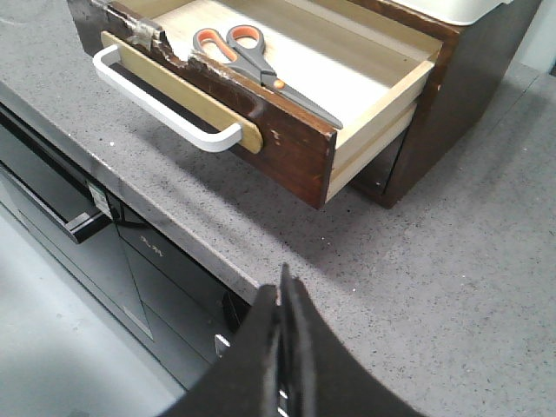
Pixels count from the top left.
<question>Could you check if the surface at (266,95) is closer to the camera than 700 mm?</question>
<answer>yes</answer>
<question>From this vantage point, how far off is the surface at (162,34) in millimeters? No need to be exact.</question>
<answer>350 mm</answer>
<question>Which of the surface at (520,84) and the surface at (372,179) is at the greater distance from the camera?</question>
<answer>the surface at (520,84)</answer>
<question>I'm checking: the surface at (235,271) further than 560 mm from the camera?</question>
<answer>no</answer>
